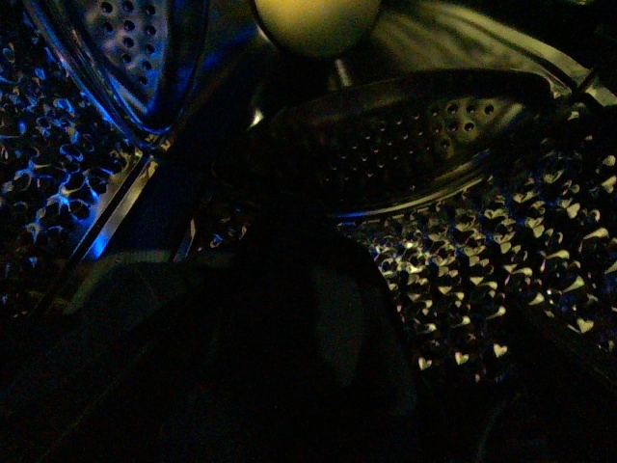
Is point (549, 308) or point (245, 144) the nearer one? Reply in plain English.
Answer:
Of point (245, 144) and point (549, 308), the one nearer the lens is point (549, 308).
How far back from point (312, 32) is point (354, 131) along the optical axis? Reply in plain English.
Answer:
The camera's distance to point (354, 131) is greater than its distance to point (312, 32) by 9.5 centimeters.
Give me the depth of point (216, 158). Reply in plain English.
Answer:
The distance from the camera to point (216, 158) comes out to 43.7 centimeters.
